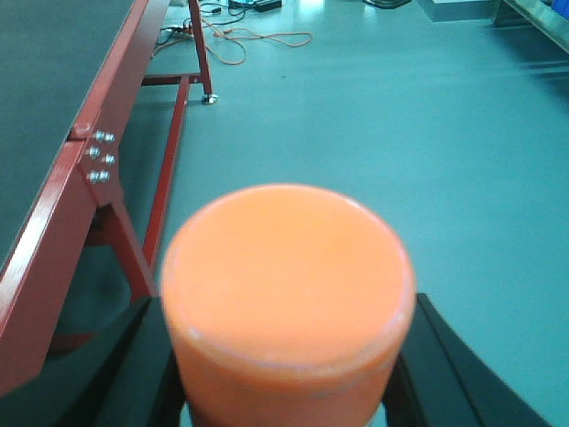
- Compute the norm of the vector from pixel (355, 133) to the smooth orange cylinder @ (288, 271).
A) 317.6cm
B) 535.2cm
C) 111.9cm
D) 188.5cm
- D) 188.5cm
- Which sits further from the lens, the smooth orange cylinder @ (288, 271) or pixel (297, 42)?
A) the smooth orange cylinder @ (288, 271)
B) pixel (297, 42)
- B) pixel (297, 42)
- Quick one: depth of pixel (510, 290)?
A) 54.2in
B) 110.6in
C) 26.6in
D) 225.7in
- A) 54.2in
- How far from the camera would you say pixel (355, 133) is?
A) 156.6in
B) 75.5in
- B) 75.5in
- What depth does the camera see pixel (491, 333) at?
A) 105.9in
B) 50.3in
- B) 50.3in
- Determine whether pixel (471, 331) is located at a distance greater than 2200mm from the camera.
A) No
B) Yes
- A) No
